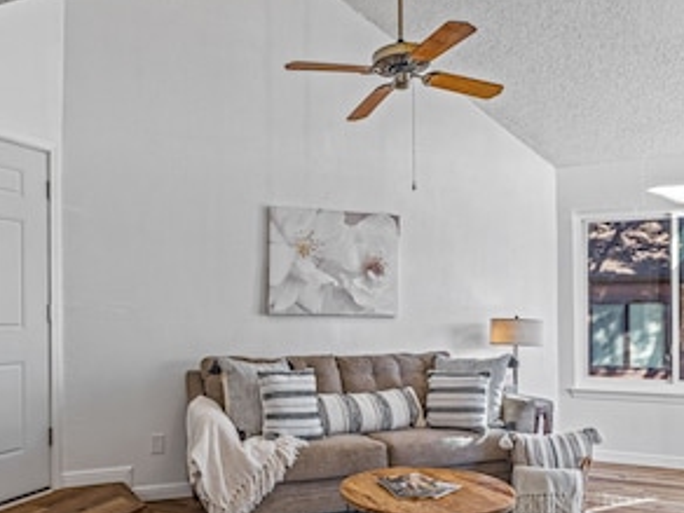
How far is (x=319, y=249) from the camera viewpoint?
15.2 ft

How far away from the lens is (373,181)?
4970 mm

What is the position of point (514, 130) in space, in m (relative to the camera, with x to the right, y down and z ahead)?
(1.36, -0.98, 5.21)

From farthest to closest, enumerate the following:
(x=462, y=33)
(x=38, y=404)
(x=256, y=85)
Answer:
1. (x=256, y=85)
2. (x=38, y=404)
3. (x=462, y=33)

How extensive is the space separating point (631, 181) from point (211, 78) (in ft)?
11.1

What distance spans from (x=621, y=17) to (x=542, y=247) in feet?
6.50

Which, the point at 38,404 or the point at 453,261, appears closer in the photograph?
the point at 38,404

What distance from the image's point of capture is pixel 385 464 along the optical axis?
141 inches

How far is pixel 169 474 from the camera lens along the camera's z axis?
401 cm

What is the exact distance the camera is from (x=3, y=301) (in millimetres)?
3513

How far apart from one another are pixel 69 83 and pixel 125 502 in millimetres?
2600

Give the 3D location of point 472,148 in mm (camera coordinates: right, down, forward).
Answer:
(1047, -846, 5283)

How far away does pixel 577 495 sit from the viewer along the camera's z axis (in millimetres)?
3491

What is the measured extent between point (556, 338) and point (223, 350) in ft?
9.30

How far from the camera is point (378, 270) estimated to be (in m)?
4.83

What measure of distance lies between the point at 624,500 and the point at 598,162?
2693 mm

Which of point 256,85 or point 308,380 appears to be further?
point 256,85

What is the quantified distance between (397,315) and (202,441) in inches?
80.9

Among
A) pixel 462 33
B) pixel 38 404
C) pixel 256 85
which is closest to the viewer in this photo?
pixel 462 33

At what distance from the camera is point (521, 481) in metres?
3.56

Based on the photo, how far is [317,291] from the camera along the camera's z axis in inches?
180

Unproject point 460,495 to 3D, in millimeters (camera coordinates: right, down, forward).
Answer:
(503, 1034, 2624)

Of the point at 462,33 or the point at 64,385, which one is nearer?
the point at 462,33
